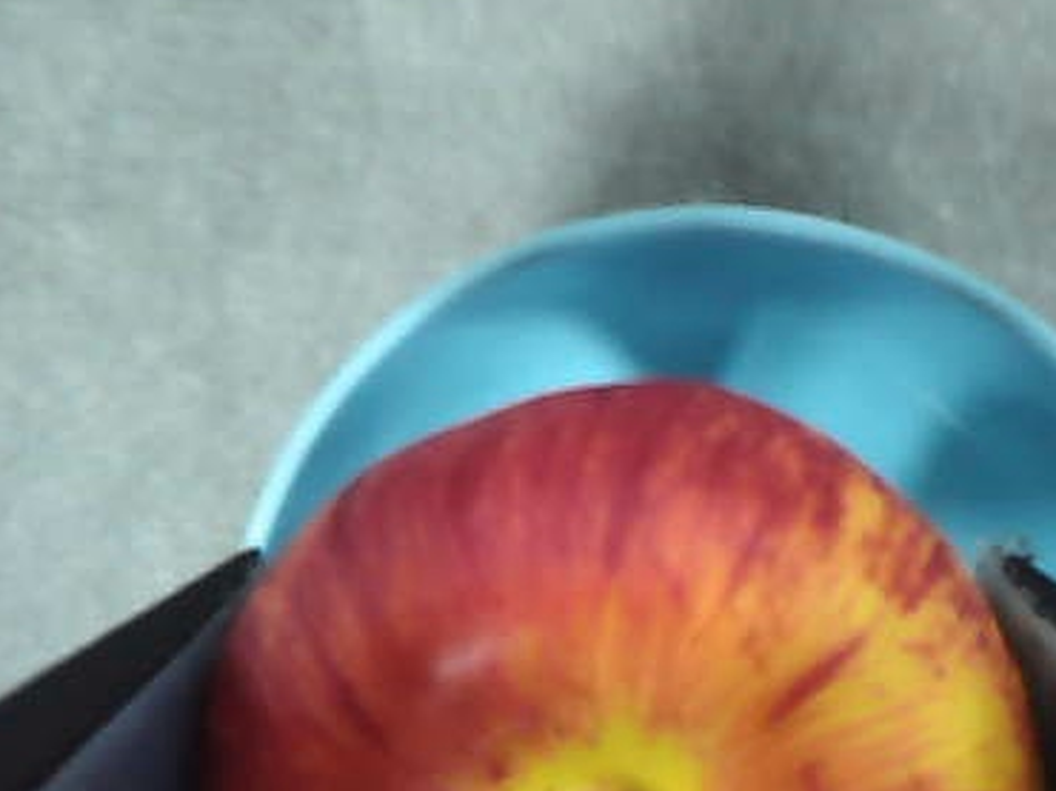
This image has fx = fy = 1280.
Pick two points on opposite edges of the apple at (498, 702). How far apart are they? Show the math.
Actual size ≈ 6.5 cm
Opposite edges: (209, 702), (1026, 702)
Size in the image = 1026 − 209 = 817 px
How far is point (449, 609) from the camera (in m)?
0.09
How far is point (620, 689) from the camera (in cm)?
9.1
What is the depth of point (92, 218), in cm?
22.4
